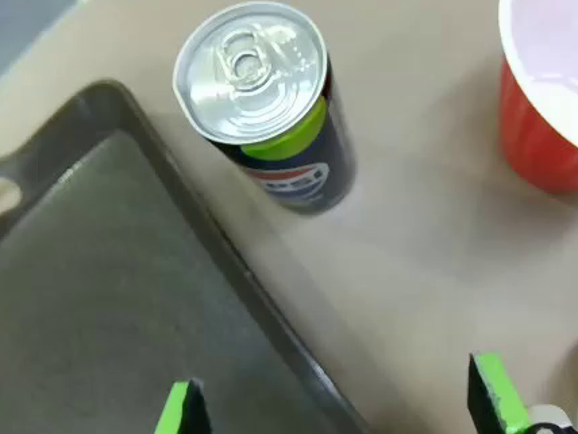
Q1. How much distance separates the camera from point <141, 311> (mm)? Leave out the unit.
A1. 260

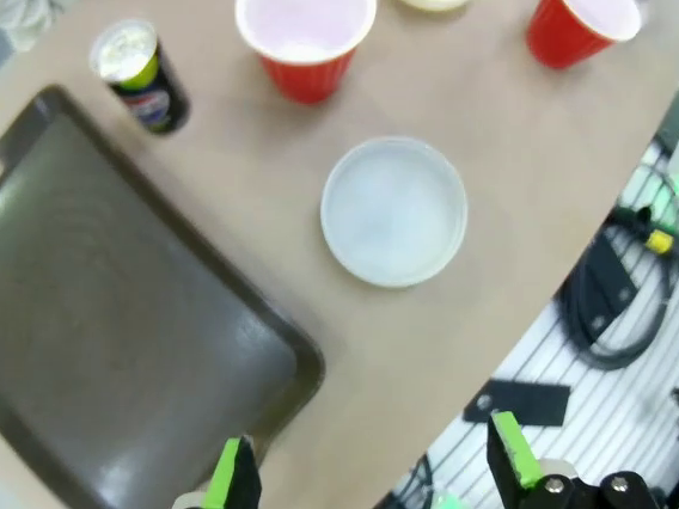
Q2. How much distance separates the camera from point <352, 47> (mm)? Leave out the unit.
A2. 273

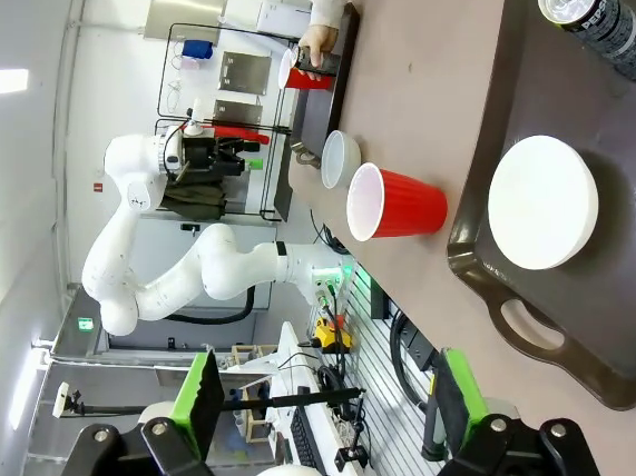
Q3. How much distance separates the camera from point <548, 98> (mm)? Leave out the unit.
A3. 343

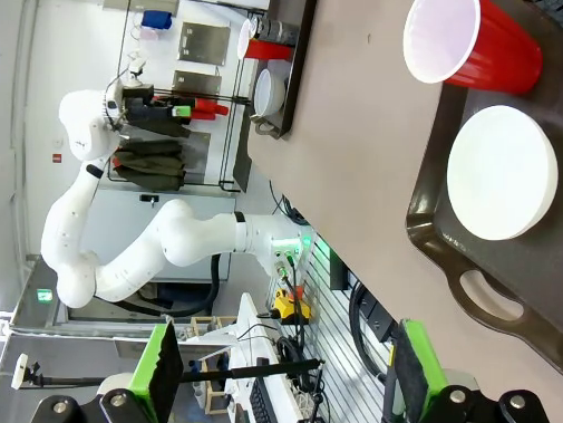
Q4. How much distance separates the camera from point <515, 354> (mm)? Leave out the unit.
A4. 323

